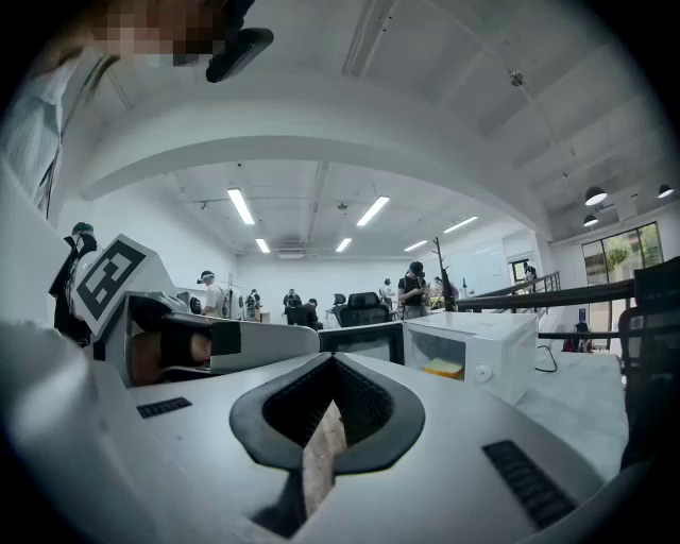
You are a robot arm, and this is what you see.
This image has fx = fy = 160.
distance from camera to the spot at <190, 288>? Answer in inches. 110.2
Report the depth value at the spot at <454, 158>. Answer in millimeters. 1249
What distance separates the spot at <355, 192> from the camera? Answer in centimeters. 323.9
